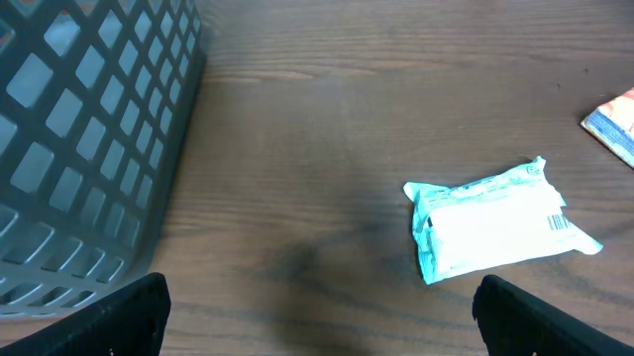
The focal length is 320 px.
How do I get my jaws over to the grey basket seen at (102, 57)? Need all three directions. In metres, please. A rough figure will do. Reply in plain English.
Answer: In gripper coordinates, the offset from the fingertips to the grey basket seen at (102, 57) is 0.14 m left, 0.05 m up and 0.14 m forward.
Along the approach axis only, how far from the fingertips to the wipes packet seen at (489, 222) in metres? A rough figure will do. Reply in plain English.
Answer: Ignoring sideways offset, the wipes packet seen at (489, 222) is ahead of the fingertips along the tool axis by 0.13 m.
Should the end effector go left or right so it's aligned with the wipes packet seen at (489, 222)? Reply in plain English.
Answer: From the hand's current position, the wipes packet seen at (489, 222) is to the right.
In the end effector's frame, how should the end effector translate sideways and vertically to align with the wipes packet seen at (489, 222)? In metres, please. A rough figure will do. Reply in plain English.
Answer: The in-plane displacement from the gripper axis to the wipes packet seen at (489, 222) amounts to 0.13 m right and 0.06 m down.
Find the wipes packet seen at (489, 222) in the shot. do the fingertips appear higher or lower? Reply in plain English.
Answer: In the shot, the fingertips appear lower than the wipes packet seen at (489, 222).
